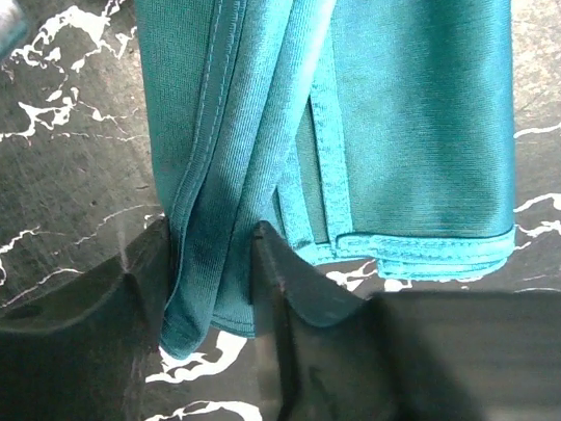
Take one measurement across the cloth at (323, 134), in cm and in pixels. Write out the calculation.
Real span ≈ 11.0 cm
Opposite edges: (152, 139), (512, 130)
Span in pixels = sqrt((512 - 152)^2 + (139 - 130)^2) = 360 px
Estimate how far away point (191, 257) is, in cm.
13.6
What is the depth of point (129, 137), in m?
0.162
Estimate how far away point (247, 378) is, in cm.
20.0
